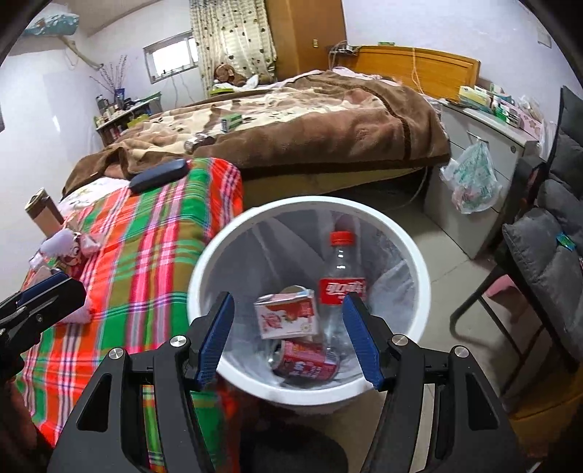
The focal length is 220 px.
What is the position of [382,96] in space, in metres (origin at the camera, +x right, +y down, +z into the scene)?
(0.431, -0.649, 0.783)

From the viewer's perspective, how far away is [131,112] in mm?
1695

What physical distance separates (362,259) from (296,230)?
100mm

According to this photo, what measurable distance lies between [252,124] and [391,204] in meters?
0.743

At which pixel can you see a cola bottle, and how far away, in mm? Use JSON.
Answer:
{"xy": [341, 280], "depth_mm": 257}

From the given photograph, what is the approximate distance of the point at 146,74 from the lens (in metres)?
1.681

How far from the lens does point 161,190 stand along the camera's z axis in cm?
38.2

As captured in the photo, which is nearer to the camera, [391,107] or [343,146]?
[343,146]

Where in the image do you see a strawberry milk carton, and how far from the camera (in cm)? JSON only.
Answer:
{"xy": [286, 317], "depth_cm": 26.0}

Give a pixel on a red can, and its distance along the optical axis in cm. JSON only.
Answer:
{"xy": [306, 362], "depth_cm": 24.6}

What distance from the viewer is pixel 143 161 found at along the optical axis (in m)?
0.721

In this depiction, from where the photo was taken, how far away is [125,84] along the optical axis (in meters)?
1.623

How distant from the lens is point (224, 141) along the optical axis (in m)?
0.650

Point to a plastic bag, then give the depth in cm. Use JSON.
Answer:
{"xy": [472, 182], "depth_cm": 56.5}

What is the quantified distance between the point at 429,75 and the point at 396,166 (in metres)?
0.765

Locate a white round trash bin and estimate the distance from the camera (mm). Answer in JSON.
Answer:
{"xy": [419, 262], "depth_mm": 195}

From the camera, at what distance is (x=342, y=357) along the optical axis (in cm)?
26.5

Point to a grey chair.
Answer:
[547, 254]

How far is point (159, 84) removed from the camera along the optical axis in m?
1.836

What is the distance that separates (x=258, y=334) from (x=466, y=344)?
0.723m

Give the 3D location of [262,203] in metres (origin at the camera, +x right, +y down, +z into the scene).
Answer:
(-0.077, -0.123, 0.726)

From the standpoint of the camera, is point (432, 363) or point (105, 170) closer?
point (432, 363)
